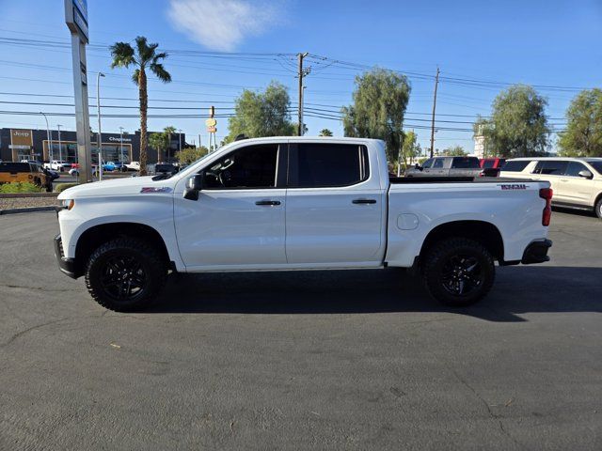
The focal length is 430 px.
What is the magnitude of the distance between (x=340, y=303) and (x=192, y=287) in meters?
2.11

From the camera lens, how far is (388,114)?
4709 centimetres

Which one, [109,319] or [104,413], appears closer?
[104,413]

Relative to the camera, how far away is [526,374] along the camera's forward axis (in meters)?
3.57

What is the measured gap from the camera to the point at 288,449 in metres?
2.61

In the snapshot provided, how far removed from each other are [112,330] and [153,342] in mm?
609

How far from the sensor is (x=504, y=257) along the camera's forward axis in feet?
17.0

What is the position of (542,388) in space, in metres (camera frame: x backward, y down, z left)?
(-3.33, 1.25, -1.85)

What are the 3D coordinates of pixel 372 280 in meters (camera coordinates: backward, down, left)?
(-6.40, 0.81, -1.06)

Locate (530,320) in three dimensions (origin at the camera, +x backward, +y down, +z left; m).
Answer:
(-4.80, 1.06, -2.54)

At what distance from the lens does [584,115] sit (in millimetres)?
46031

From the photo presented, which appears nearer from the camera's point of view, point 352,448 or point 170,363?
point 352,448

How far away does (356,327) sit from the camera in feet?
15.0

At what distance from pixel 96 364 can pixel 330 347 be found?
6.75ft

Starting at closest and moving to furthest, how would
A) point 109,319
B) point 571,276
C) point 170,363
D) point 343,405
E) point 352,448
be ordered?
point 352,448
point 343,405
point 170,363
point 109,319
point 571,276

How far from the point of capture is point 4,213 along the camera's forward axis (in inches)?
543

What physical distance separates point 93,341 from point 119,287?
2.92ft

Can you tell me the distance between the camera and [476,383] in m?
3.40

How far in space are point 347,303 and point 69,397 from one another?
10.4 ft

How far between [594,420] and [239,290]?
4064 millimetres

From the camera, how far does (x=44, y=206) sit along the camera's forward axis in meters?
15.4

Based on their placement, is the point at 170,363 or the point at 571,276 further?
the point at 571,276

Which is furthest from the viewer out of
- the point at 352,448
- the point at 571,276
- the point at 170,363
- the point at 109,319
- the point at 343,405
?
the point at 571,276
